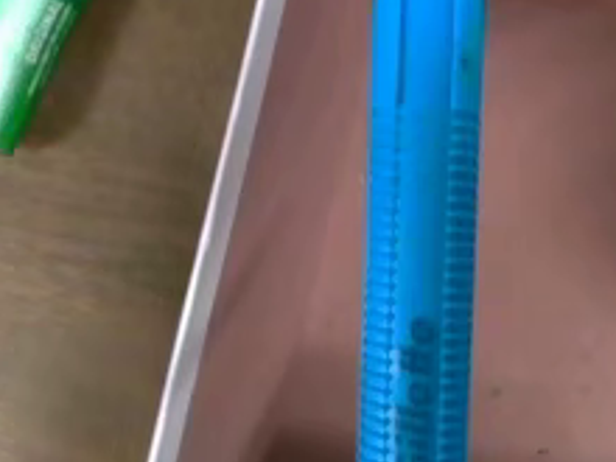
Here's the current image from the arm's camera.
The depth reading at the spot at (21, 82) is 278 mm.
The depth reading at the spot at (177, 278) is 281 mm.
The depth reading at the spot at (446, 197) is 81 mm.
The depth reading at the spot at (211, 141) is 283 mm.
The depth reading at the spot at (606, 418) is 245 mm.
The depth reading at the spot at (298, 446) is 264 mm.
